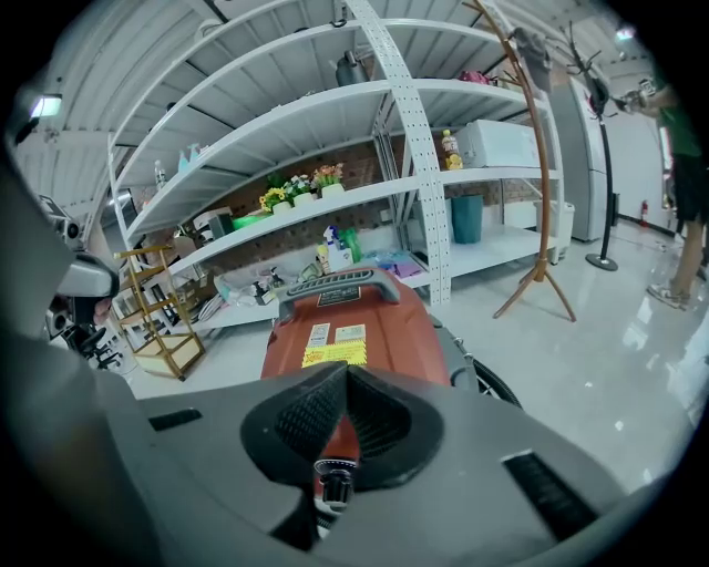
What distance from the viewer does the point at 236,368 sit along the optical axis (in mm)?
750

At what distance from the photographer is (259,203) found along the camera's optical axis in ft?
3.904

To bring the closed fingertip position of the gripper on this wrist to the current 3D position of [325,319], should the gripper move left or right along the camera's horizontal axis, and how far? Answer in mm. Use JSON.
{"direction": "left", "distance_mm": 25}

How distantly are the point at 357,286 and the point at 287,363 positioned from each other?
0.351 feet

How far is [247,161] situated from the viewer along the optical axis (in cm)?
78.0

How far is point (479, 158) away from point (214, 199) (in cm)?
186.6

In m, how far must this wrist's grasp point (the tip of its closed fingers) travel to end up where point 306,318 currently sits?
0.108

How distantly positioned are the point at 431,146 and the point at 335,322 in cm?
74.2

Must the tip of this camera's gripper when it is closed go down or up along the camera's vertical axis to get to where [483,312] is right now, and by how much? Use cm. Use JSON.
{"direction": "down", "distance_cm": 8.3}

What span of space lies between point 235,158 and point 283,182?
0.317 meters

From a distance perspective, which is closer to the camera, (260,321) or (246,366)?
(246,366)

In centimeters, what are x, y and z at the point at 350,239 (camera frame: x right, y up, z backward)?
(-1.2, 27.6, -103.3)

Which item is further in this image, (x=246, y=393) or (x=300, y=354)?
(x=300, y=354)

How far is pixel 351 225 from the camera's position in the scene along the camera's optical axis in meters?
1.277

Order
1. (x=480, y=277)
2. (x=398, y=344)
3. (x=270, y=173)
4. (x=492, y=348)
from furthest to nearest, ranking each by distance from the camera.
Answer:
(x=270, y=173), (x=480, y=277), (x=492, y=348), (x=398, y=344)

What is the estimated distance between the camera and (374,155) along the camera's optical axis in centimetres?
105.0

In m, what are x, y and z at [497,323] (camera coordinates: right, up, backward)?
(0.615, -0.171, -0.567)

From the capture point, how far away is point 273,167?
1.012 meters

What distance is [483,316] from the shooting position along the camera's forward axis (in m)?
0.634

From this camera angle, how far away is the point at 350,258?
0.990 metres

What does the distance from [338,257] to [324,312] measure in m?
0.697

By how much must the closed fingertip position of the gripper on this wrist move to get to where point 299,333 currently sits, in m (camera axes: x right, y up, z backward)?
(-0.053, -0.005, -0.076)

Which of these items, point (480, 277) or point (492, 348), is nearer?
point (492, 348)

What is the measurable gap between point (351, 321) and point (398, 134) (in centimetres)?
136.9

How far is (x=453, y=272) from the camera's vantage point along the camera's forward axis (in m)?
0.739

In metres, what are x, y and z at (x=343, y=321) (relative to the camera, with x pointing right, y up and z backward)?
(-0.009, -0.042, -0.183)

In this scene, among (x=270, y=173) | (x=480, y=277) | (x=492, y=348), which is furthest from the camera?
(x=270, y=173)
